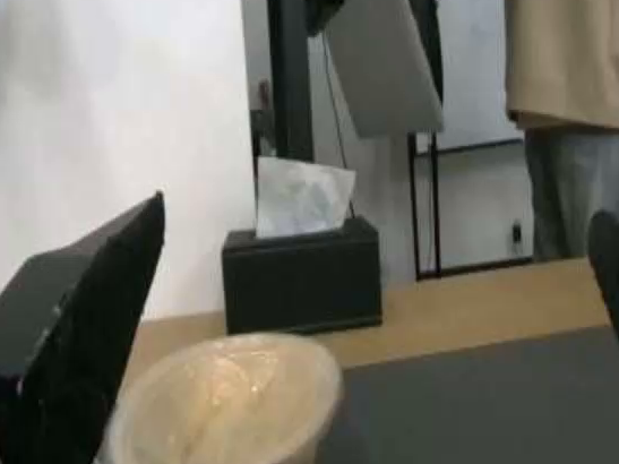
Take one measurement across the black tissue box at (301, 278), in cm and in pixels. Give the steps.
True span ≈ 19.5 cm
Edge pixels: (224, 284), (379, 272)
Span in the image = √((379 - 224)² + (284 - 272)²) = 155 px
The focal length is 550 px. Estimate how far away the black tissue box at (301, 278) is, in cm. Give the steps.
Depth = focal length × true span / span in the image = 550 × 19.5 / 155 = 69.2 cm
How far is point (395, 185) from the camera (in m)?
3.117
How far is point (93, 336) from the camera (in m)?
0.096
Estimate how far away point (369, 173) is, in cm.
310.6
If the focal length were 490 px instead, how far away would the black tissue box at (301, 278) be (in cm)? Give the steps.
Depth = focal length × true span / span in the image = 490 × 19.5 / 155 = 61.6 cm
